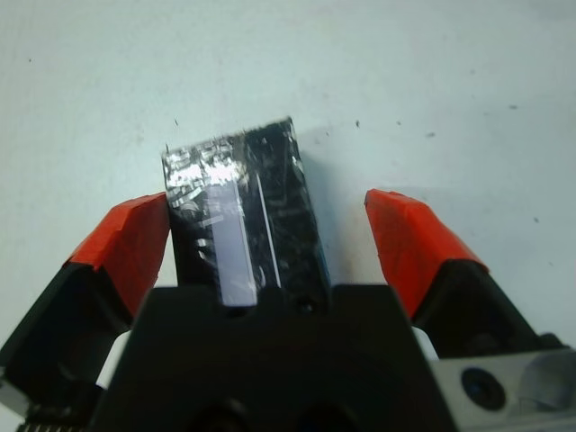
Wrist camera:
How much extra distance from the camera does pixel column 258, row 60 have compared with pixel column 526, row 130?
3 cm
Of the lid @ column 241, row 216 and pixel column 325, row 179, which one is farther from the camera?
pixel column 325, row 179
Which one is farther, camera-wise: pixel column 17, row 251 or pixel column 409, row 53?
pixel column 17, row 251
